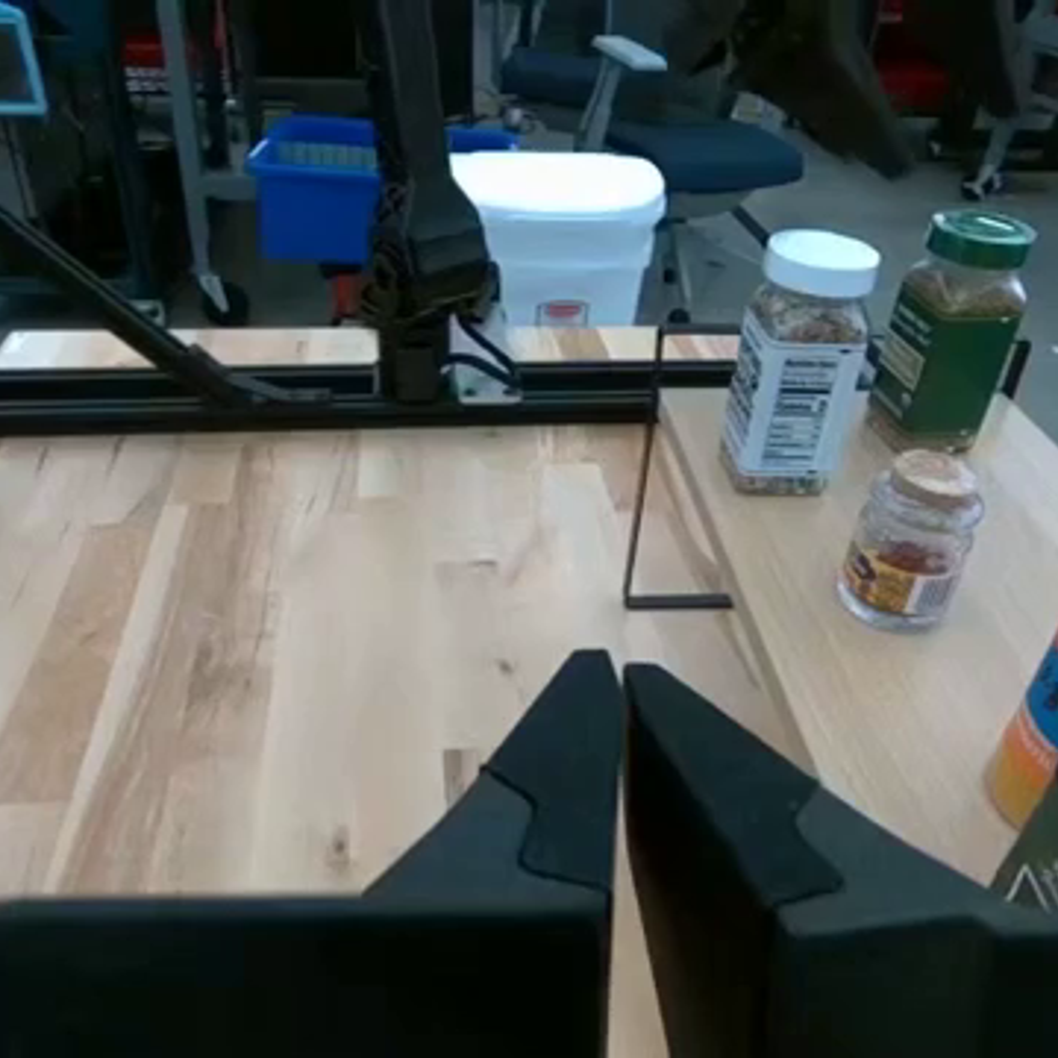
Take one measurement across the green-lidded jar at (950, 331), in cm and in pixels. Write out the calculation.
Actual size ≈ 5.3 cm
Edge pixels: (894, 312), (1008, 352)
Apparent size = √((1008 - 894)² + (352 - 312)²) = 121 px
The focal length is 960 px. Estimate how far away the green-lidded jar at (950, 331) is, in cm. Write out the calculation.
Depth = focal length × actual size / apparent size = 960 × 5.3 / 121 = 42.0 cm
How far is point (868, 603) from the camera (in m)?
0.360
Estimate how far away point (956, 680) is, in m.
0.341
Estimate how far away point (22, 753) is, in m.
0.476
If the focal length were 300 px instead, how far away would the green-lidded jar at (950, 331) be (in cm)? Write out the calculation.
Depth = focal length × actual size / apparent size = 300 × 5.3 / 121 = 13.1 cm
